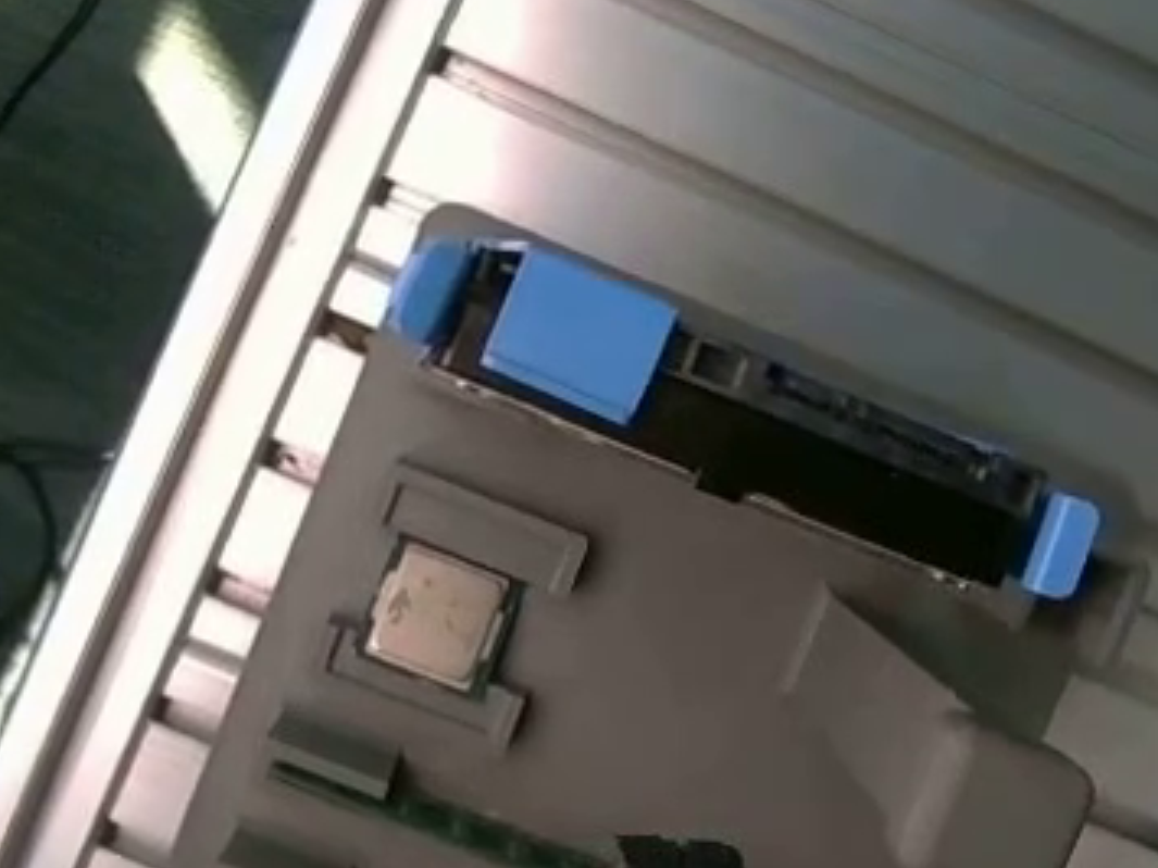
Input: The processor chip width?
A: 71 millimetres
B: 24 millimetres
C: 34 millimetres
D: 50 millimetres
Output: C
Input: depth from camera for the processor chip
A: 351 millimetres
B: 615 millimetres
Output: A
